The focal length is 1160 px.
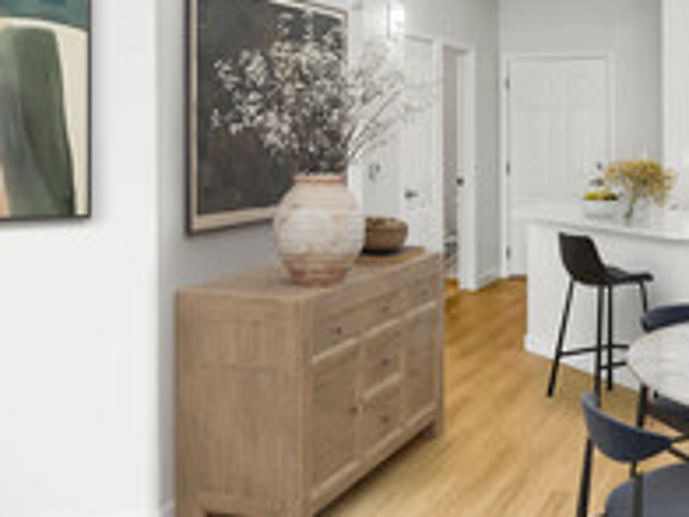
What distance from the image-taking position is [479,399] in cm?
603

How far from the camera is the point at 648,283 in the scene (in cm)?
622

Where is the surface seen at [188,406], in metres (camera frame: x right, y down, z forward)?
(-0.53, 0.50, 3.91)

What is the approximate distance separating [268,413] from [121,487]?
552 mm

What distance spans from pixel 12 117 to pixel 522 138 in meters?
6.91

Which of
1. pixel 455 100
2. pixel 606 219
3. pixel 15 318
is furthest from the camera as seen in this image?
pixel 455 100

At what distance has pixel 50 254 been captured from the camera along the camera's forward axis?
3.71 m

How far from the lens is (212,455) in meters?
3.88

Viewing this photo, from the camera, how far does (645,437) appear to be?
8.06 feet

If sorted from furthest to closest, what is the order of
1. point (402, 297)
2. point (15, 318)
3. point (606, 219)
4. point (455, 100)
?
point (455, 100) > point (606, 219) > point (402, 297) > point (15, 318)

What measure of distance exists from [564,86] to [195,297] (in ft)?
21.8

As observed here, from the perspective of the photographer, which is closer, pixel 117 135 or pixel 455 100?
pixel 117 135

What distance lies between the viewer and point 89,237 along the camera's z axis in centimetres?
376

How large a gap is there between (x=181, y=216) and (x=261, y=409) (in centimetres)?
73

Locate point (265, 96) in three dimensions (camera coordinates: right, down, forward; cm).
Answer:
(-31, -62, 444)

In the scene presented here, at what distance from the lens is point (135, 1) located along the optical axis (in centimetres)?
374

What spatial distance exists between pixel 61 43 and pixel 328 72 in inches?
53.2

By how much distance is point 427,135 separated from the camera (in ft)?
29.1

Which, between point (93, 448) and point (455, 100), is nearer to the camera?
point (93, 448)

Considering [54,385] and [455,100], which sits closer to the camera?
[54,385]

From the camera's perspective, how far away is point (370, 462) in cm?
439

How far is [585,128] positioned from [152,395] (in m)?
6.74

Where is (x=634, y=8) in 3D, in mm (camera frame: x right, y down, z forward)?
(2359, -2039, 9610)
